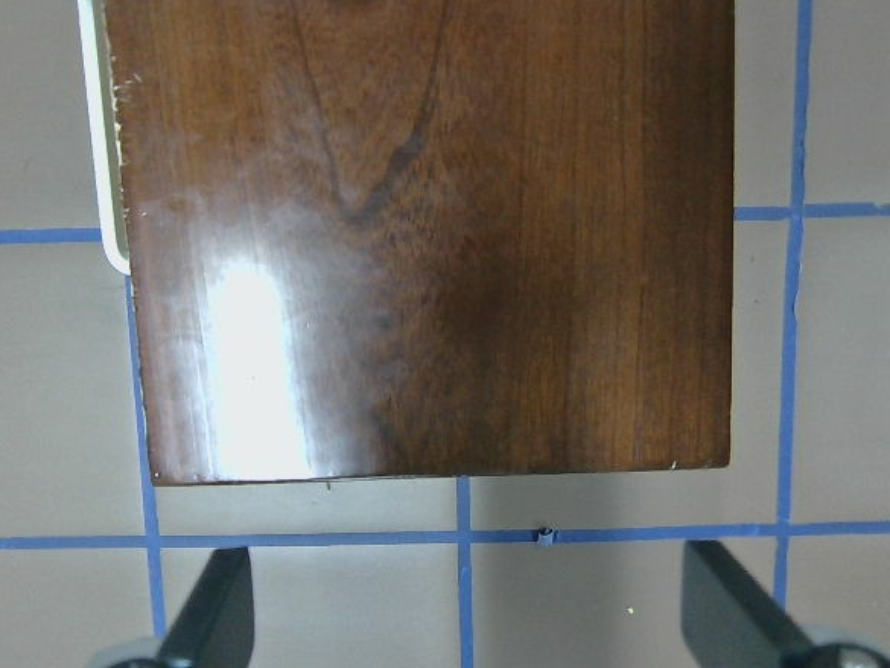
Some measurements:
From the lens, the white handle at x=93, y=98 is about 35 cm away.
With the gripper as reference, the white handle at x=93, y=98 sits to the left.
In the gripper frame, the vertical correction needed to align with the white handle at x=93, y=98 is 14 cm up.
